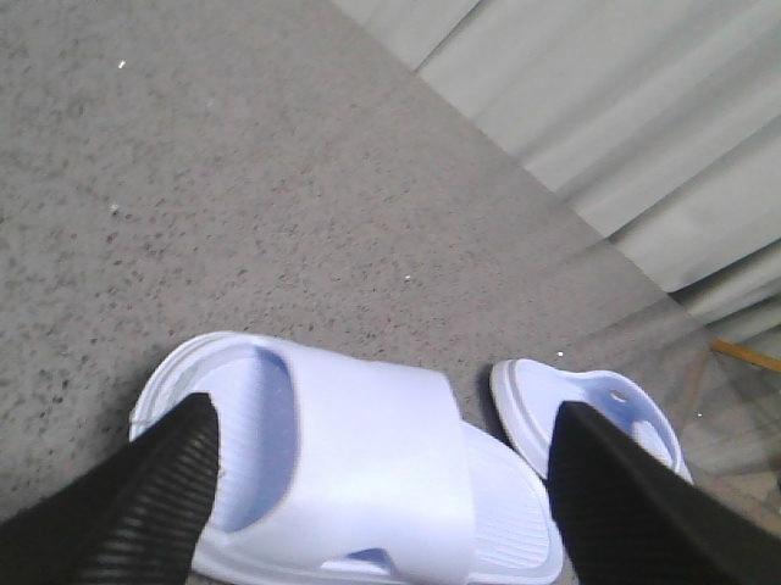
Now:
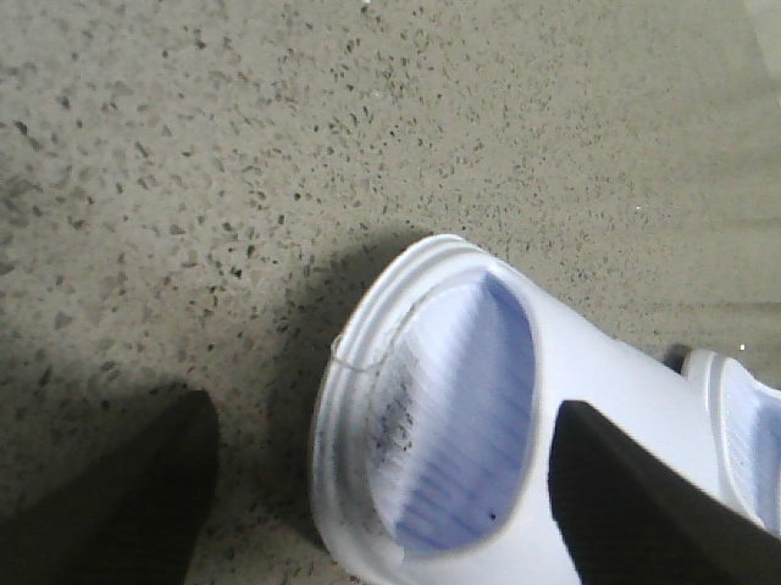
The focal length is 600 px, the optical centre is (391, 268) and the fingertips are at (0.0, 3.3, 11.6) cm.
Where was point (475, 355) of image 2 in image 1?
[273, 408]
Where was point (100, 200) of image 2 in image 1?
out of view
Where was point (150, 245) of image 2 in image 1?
out of view
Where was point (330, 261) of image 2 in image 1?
[133, 376]
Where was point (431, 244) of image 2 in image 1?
[199, 339]
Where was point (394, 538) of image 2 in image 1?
[220, 527]
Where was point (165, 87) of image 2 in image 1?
out of view
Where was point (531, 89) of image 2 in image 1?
[276, 224]
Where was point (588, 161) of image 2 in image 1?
[347, 257]
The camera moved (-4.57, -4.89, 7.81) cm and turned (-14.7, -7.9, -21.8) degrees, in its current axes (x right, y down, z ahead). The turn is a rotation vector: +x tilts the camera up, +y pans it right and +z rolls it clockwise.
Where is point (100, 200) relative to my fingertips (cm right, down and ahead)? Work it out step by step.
Same point in image 1: out of view, so can't triangulate
Depth: about 11.8 cm
Right of the camera = (x - centre x) * depth / focal length = (100 - 391) * 11.8 / 600 = -5.7 cm
Down from the camera = (y - centre y) * depth / focal length = (200 - 268) * 11.8 / 600 = -1.3 cm
From the fingertips = (right, down, depth) - fingertips = (-5.7, -1.3, 11.8) - (0.0, 3.3, 11.6) = (-5.7, -4.6, 0.2) cm
Between the fingers? no
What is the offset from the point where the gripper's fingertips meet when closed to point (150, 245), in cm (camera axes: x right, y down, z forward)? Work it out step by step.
Same point in image 1: out of view, so can't triangulate
Depth: about 12.5 cm
Right of the camera = (x - centre x) * depth / focal length = (150 - 391) * 12.5 / 600 = -5.0 cm
Down from the camera = (y - centre y) * depth / focal length = (245 - 268) * 12.5 / 600 = -0.5 cm
From the fingertips = (right, down, depth) - fingertips = (-5.0, -0.5, 12.5) - (0.0, 3.3, 11.6) = (-5.0, -3.8, 0.9) cm
Between the fingers? no
